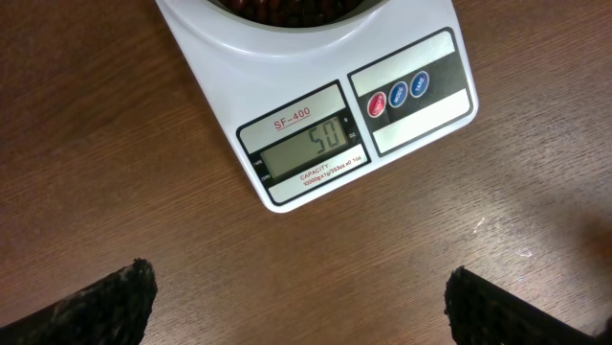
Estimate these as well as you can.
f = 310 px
Does the TCP fall short of the white scale near [337, 95] after 6 cm along its heading?
Answer: Yes.
how to center the jaws on the white scale near [337, 95]? left or right, up or down, how much
Answer: Right 1.9 cm, up 3.3 cm.
